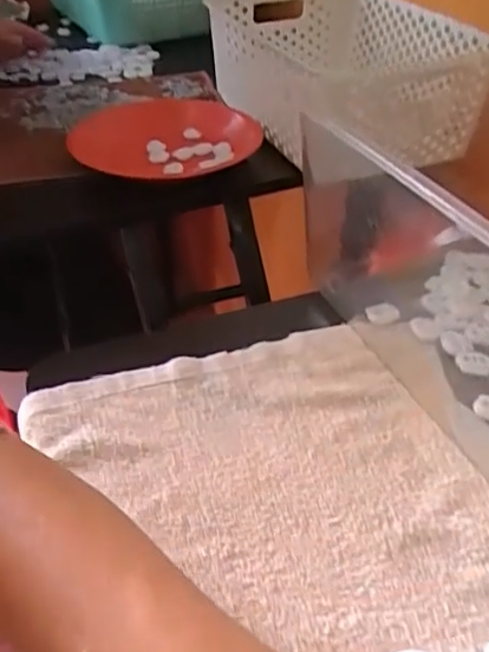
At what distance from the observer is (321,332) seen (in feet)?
1.567

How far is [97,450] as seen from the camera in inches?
15.02

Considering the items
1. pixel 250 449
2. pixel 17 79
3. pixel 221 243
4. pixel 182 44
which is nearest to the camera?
pixel 250 449

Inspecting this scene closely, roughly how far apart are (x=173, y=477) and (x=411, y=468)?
0.442 ft

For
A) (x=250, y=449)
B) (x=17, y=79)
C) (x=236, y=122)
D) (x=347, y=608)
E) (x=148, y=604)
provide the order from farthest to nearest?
1. (x=17, y=79)
2. (x=236, y=122)
3. (x=250, y=449)
4. (x=347, y=608)
5. (x=148, y=604)

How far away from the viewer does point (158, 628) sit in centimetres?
21.5

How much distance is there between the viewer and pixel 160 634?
213 millimetres

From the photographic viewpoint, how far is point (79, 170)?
2.174 feet

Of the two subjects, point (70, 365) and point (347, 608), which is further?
point (70, 365)

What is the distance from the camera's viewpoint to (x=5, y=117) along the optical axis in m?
0.773

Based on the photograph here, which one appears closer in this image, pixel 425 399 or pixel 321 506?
pixel 321 506

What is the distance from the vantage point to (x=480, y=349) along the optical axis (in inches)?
18.20

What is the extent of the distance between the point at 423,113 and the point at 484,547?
16.69 inches

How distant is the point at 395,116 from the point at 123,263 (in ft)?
1.071

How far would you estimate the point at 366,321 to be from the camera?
1.586 feet

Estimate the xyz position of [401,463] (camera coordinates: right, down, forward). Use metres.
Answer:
(0.088, 0.078, 0.385)

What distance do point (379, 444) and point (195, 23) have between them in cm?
94.0

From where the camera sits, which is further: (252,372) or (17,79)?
(17,79)

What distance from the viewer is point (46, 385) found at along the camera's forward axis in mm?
419

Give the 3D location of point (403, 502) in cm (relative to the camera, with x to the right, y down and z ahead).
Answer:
(8.5, 9.5, 36.4)

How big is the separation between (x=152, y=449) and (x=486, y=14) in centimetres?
131.0

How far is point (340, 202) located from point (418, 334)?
249 millimetres

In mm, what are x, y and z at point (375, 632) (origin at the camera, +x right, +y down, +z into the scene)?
(59, 140, 306)
